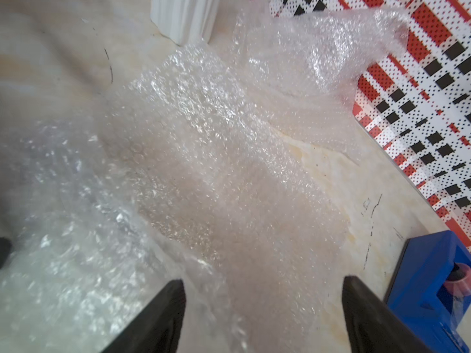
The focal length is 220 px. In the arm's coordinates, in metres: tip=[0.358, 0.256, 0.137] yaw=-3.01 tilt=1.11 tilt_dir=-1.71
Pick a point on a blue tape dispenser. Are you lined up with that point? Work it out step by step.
Blue tape dispenser: pixel (429, 285)
Going straight down, the gripper lands at: (195, 310)
Error right in the image ≈ 0.261 m
Error up in the image ≈ 0.029 m
Image right, in the arm's axes = (cos(yaw), sin(yaw)) = (cos(-3.01), sin(-3.01)) = (-0.991, -0.131)
Image up, in the arm's axes = (-sin(yaw), cos(yaw)) = (0.131, -0.991)
Move = error right × image right + error up × image up = 0.261 × (-0.991, -0.131) + 0.029 × (0.131, -0.991) = (-0.255, -0.063) m
New position = tip + move = (0.358, 0.256) + (-0.255, -0.063) = (0.103, 0.193) m
Length of the move = √((-0.255)² + (-0.063)²) = 0.263 m
Lined up (within 0.02 m)? 0.263 ≥ 0.02, so no
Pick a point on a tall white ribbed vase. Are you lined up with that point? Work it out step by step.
Tall white ribbed vase: pixel (186, 8)
Going straight down, the gripper lands at: (195, 310)
Error right in the image ≈ -0.076 m
Error up in the image ≈ 0.293 m
Image right, in the arm's axes = (cos(yaw), sin(yaw)) = (cos(-3.01), sin(-3.01)) = (-0.991, -0.131)
Image up, in the arm's axes = (-sin(yaw), cos(yaw)) = (0.131, -0.991)
Move = error right × image right + error up × image up = -0.076 × (-0.991, -0.131) + 0.293 × (0.131, -0.991) = (0.114, -0.280) m
New position = tip + move = (0.358, 0.256) + (0.114, -0.280) = (0.472, -0.024) m
Length of the move = √(0.114² + (-0.280)²) = 0.302 m
Lined up (within 0.02 m)? 0.302 ≥ 0.02, so no
